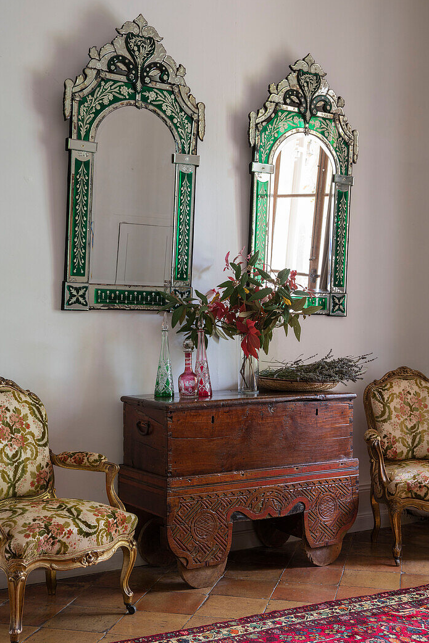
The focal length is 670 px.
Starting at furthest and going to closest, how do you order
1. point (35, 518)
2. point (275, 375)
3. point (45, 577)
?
point (275, 375), point (45, 577), point (35, 518)

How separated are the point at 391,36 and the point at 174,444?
10.3 feet

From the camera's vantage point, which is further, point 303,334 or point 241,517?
point 303,334

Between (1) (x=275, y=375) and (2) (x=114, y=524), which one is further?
(1) (x=275, y=375)

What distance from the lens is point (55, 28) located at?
3.32m

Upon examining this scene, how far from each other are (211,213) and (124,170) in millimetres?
586

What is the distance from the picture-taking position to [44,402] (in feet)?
10.9

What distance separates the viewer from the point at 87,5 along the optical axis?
11.2ft

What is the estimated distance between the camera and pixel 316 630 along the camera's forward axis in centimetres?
271

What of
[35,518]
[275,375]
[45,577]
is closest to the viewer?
[35,518]

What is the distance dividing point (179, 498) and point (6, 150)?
1848mm

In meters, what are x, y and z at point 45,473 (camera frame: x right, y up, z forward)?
(-0.78, -0.70, 3.07)

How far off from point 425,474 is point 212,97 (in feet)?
7.92

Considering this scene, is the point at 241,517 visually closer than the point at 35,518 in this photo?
No

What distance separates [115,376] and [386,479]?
159 cm

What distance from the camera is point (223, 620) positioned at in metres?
2.81

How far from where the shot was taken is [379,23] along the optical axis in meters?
4.42

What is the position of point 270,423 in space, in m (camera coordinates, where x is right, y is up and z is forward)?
(0.29, -0.52, 3.41)

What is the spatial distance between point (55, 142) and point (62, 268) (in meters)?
0.63

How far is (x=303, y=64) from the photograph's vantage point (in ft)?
13.2

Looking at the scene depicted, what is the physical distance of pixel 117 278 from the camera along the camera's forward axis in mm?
3483

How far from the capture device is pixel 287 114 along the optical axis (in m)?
3.99

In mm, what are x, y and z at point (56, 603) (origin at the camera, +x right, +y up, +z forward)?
(-708, -1265, 2980)
